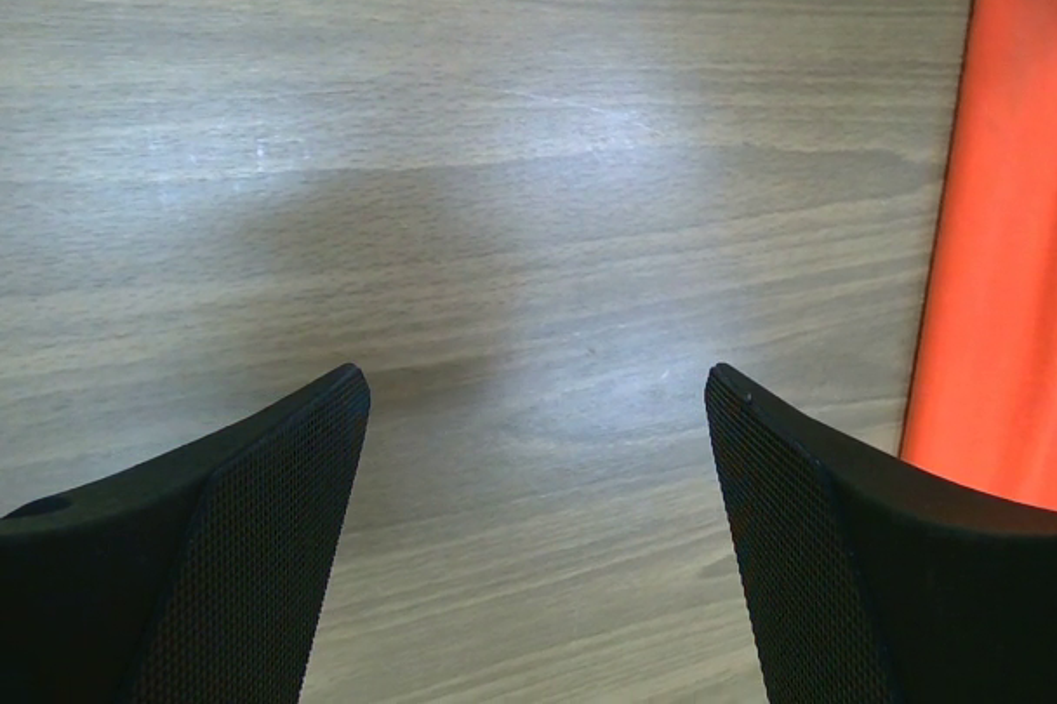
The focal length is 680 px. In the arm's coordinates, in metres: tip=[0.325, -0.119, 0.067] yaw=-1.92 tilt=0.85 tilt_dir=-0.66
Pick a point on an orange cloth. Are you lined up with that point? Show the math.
Orange cloth: at (1010, 407)
Where the gripper would land if lowered straight down: (478, 334)
Offset right in the image: about 0.219 m
Offset up in the image: about -0.043 m
Image right, in the arm's axes = (cos(yaw), sin(yaw)) = (cos(-1.92), sin(-1.92)) = (-0.342, -0.940)
Image up, in the arm's axes = (-sin(yaw), cos(yaw)) = (0.940, -0.342)
Move = offset right * image right + offset up * image up = 0.219 * (-0.342, -0.940) + (-0.043) * (0.940, -0.342) = (-0.115, -0.191) m
Target = tip + move = (0.325, -0.119) + (-0.115, -0.191) = (0.210, -0.310) m
Distance to move = sqrt((-0.115)^2 + (-0.191)^2) = 0.223 m
Lined up (within 0.02 m)? 0.223 >= 0.02, so no
